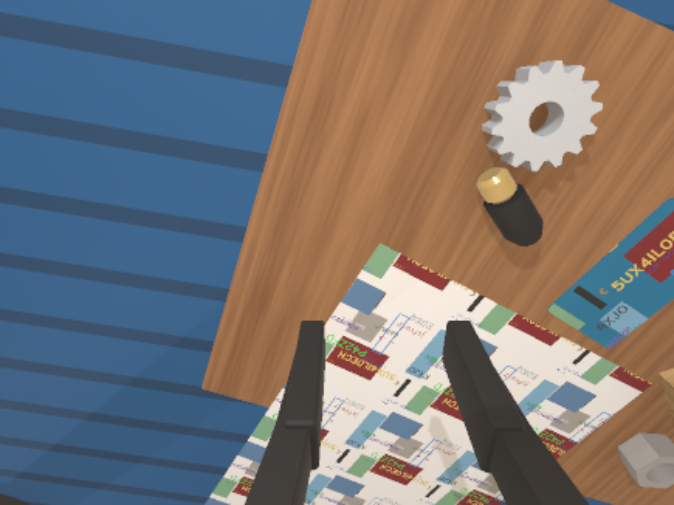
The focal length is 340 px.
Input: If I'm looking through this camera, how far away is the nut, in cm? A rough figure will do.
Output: I'd say 23 cm.
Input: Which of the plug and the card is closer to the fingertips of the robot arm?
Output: That's the plug.
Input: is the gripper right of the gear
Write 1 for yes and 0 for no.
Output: 0
